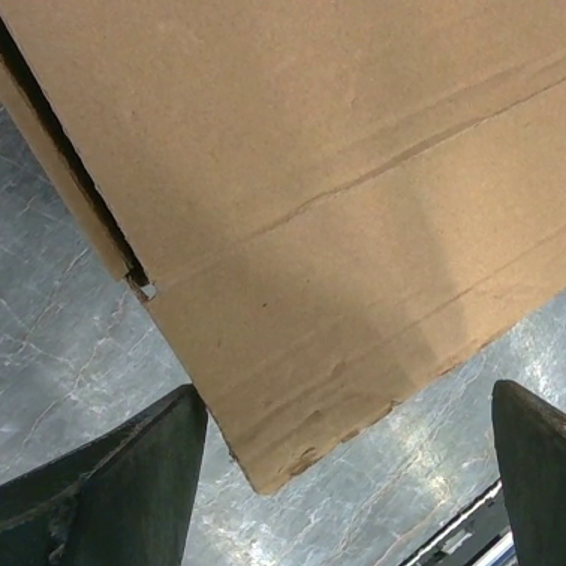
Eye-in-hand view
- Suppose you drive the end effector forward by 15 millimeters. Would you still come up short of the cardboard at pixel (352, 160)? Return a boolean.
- True
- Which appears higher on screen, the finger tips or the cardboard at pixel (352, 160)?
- The cardboard at pixel (352, 160)
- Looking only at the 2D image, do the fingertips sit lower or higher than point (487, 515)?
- Higher
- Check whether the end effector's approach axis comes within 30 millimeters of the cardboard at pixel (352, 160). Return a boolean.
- False
